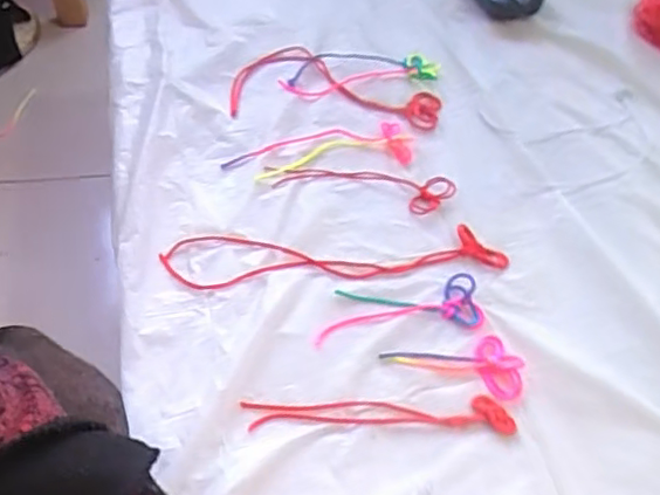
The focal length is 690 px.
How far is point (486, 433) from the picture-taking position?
1.238 feet

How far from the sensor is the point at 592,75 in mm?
571

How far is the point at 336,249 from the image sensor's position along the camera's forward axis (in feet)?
1.49

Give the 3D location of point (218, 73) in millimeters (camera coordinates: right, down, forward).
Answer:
(-91, -142, 559)

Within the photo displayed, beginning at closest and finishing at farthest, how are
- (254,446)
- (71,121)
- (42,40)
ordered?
(254,446) < (71,121) < (42,40)

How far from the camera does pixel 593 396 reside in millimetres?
388

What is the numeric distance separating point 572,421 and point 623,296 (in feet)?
0.30

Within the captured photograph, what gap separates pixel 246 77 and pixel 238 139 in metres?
0.08

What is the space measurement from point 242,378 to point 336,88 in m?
0.27

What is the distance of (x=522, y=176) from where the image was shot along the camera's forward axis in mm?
499

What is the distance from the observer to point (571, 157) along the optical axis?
0.51 metres

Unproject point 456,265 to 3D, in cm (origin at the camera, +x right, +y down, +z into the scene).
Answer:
(8.2, 1.1, 44.7)

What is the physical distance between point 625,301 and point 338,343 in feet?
0.58

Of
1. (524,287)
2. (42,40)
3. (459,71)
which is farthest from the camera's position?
(42,40)

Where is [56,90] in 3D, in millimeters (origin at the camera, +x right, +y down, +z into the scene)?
(-474, -272, 1182)

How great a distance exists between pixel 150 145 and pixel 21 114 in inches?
31.08

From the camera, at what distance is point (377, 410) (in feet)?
1.26

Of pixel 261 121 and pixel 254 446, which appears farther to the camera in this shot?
pixel 261 121

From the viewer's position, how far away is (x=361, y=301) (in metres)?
0.43

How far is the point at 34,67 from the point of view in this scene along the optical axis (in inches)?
48.50

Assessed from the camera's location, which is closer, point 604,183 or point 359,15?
point 604,183

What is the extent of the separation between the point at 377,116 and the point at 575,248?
17.9cm

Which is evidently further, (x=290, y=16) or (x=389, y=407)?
(x=290, y=16)
